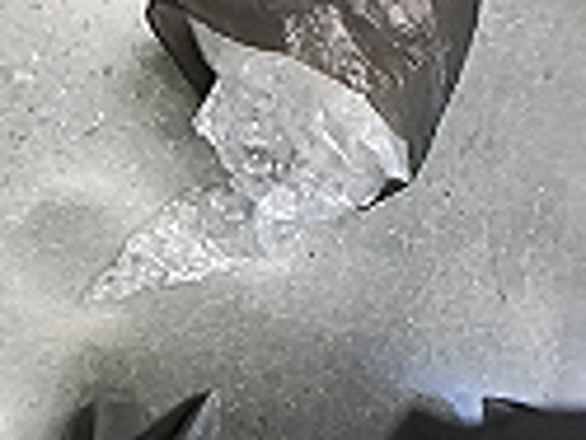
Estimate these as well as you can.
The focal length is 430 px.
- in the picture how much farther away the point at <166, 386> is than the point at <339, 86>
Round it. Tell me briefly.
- Looks like 7 in.
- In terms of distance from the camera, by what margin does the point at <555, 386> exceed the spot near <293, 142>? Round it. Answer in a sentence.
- The point at <555, 386> is 18 in farther back.
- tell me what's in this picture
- a crumpled, torn-open dark wrapper or bag with a shiny silver lining lies on a speckled grey surface, with dark gripper fingers at the bottom edge.
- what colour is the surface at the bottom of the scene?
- it's grey with little speckles.
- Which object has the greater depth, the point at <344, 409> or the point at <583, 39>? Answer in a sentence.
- The farther one is the point at <583, 39>.
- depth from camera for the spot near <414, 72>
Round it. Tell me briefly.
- 14 in.
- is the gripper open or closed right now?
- it looks open, with its dark fingers apart.
